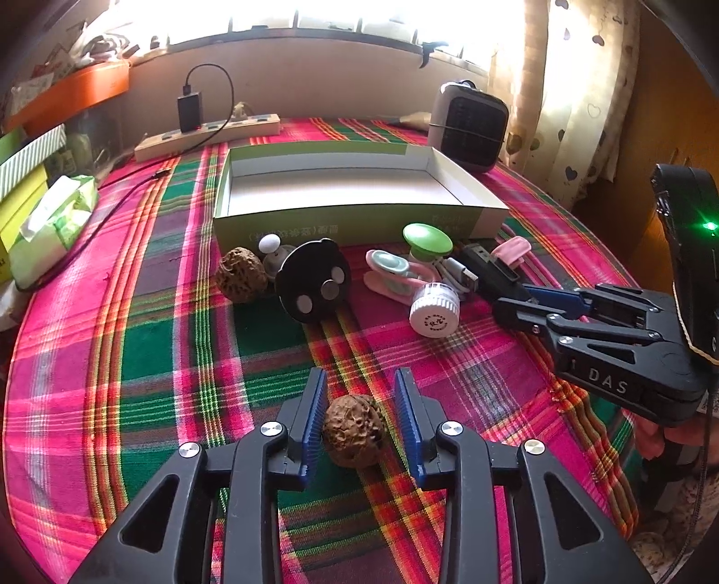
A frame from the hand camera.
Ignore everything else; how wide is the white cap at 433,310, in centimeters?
Somewhere near 2.6 cm.
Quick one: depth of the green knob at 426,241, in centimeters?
16.0 cm or so.
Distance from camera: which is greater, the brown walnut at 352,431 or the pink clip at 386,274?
The pink clip is deeper.
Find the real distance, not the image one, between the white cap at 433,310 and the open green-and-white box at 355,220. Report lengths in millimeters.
Roughly 81 mm in a straight line.
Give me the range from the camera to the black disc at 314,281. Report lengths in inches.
That's 5.6 in.
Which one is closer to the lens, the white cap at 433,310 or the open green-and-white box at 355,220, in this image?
The white cap sits closer.
